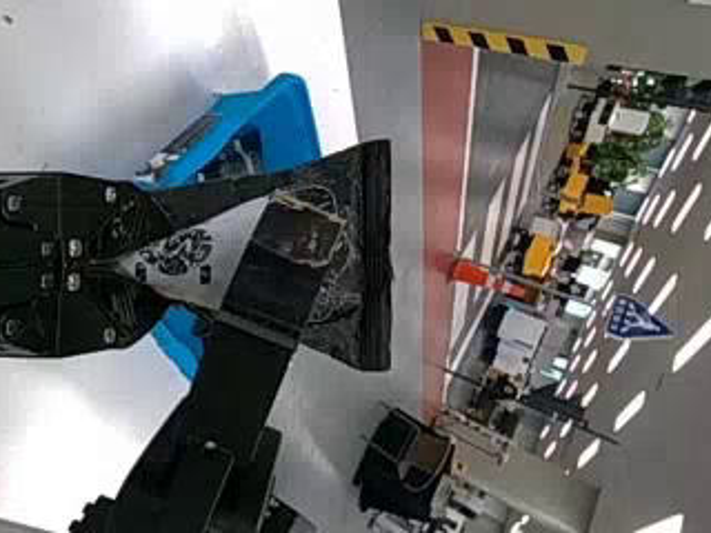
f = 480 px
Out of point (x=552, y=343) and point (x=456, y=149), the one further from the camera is point (x=552, y=343).
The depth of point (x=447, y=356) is 21.1 ft.
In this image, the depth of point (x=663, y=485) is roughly 15.8 ft.
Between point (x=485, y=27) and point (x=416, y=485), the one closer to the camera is point (x=485, y=27).
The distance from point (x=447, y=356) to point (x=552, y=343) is 8.3 ft.
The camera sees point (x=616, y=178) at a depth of 29.6 ft.
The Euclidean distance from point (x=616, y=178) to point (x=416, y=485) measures 23.9 ft.
